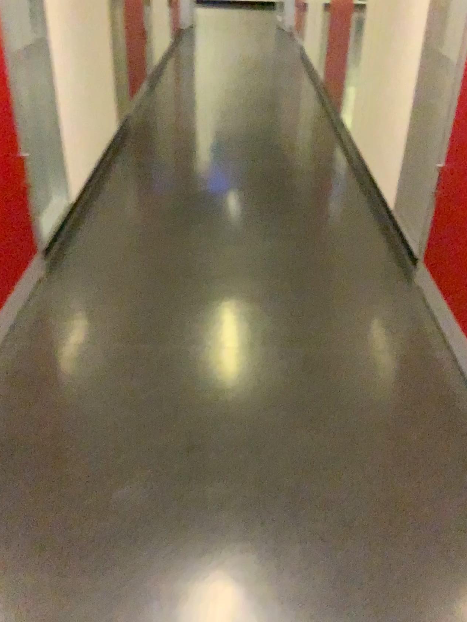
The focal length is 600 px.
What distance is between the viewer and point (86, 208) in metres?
2.97

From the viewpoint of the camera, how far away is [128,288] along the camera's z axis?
2.32 metres

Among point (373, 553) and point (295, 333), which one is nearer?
point (373, 553)

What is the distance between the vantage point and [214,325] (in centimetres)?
212

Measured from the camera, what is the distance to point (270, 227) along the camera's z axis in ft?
9.31

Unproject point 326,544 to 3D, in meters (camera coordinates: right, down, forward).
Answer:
(0.21, 0.53, 1.37)

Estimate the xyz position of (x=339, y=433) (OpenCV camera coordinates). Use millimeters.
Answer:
(298, 343, 1673)

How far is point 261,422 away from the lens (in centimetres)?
171

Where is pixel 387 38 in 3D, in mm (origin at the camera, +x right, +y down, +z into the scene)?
(753, -1335, 2873)

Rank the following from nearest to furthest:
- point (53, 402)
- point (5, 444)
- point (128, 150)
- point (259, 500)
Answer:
point (259, 500) < point (5, 444) < point (53, 402) < point (128, 150)

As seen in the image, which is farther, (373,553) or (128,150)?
(128,150)

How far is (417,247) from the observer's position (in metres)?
2.36

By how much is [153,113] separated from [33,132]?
2063 millimetres

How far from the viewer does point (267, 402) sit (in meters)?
1.78

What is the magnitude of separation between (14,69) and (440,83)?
1678mm

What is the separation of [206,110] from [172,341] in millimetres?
3041

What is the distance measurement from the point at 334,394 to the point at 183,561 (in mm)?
705

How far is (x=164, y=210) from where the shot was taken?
117 inches

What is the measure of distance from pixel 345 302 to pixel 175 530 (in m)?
1.17

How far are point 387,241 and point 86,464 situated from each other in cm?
175

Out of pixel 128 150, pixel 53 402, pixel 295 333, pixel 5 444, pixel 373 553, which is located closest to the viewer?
pixel 373 553

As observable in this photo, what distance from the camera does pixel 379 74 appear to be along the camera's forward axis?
9.94 feet

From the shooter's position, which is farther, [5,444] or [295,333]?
[295,333]
